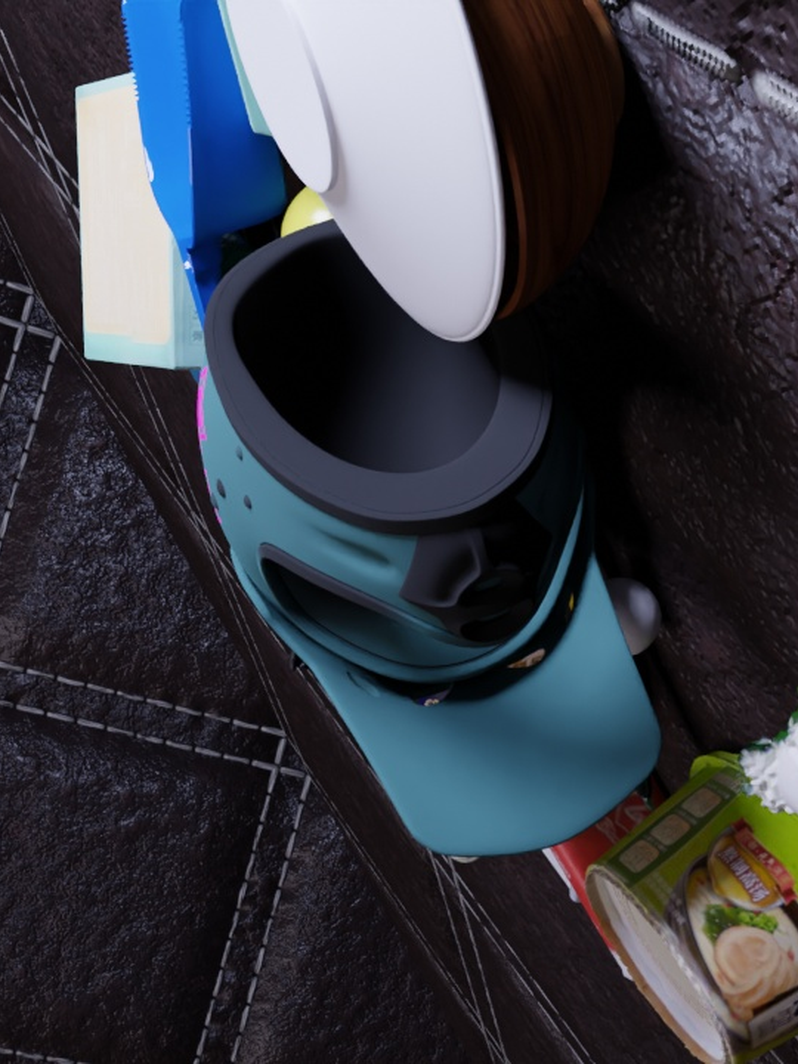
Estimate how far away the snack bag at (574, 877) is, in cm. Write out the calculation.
Edge pixels: (547, 848), (633, 979)
Real size ≈ 9.6 cm
Apparent size = √((633 − 547)² + (979 − 848)²) = 157 px
Focal length ≈ 1360 px
Distance from the camera = focal length × real size ÷ apparent size = 1360 × 9.6 ÷ 157 = 83.2 cm
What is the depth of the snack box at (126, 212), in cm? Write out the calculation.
Edge pixels: (129, 73), (140, 365)
Real size ≈ 20.0 cm
Apparent size = √((140 − 129)² + (365 − 73)²) = 292 px
Distance from the camera = focal length × real size ÷ apparent size = 1360 × 20.0 ÷ 292 = 93.2 cm
